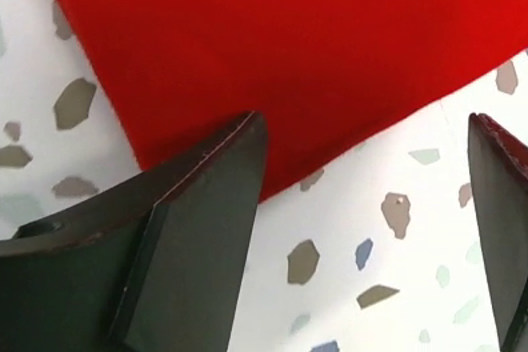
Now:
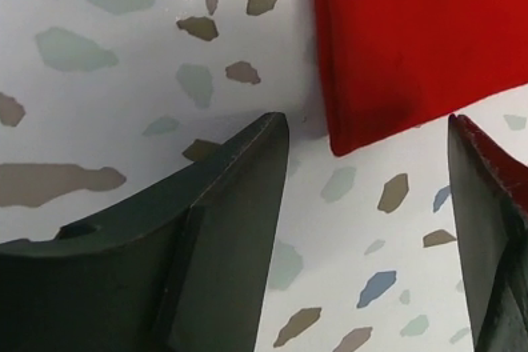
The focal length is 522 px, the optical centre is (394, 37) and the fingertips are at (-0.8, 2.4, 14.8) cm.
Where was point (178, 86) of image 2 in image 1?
out of view
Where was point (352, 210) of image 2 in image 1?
[259, 291]
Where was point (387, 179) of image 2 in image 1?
[288, 250]
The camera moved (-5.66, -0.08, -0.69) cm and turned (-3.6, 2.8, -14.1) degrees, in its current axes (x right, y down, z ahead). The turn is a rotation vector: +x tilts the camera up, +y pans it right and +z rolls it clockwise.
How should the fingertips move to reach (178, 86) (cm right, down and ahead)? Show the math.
In image 1: out of view, so can't triangulate
Depth by eye ≈ 13.2 cm
Right of the camera = (x − centre x) × depth / focal length = (178 − 394) × 13.2 / 522 = -5.5 cm
Down from the camera = (y − centre y) × depth / focal length = (86 − 37) × 13.2 / 522 = 1.2 cm
From the fingertips = (right, down, depth) − fingertips = (-5.5, 1.2, 13.2) − (-0.8, 2.4, 14.8) = (-4.7, -1.2, -1.6) cm
Between the fingers? no
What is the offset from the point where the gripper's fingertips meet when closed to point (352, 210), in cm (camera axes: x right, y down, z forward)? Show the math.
In image 1: (259, 291)
Lens distortion: small
With the camera's turn undone = (259, 291) rotated by (3.6, -2.8, 14.1) degrees = (182, 213)
Parallax in x = 182 − 352 = -170 px
Pixels from centre = 182 − 394 = -212 px
Depth = (focal length × move right − pixels from centre × move ahead) / parallax = (522 × (-5.66) − (-212) × (-0.69)) / (-170) = (-2954.52 − 146.28) / (-170) = -3100.8 / (-170) = 18.2 cm
Right of the camera = (x − centre x) × depth / focal length = (352 − 394) × 18.2 / 522 = -1.5 cm
Down from the camera = (y − centre y) × depth / focal length = (210 − 37) × 18.2 / 522 = 6.0 cm
From the fingertips = (right, down, depth) − fingertips = (-1.5, 6.0, 18.2) − (-0.8, 2.4, 14.8) = (-0.7, 3.6, 3.4) cm
Between the fingers? no
